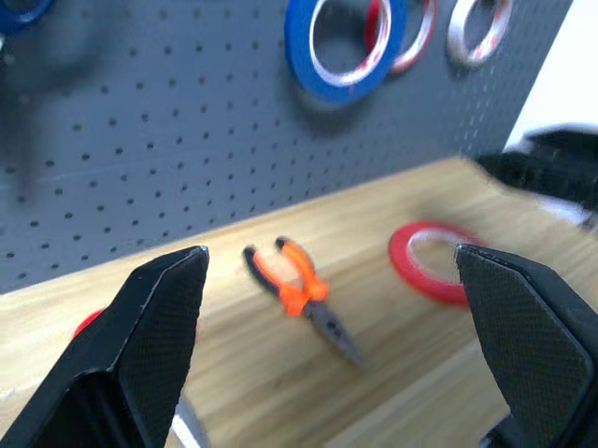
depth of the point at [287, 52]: 284 millimetres.
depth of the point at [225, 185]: 370 millimetres.
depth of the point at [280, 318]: 319 millimetres.
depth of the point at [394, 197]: 479 millimetres.
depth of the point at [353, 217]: 437 millimetres.
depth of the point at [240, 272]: 355 millimetres.
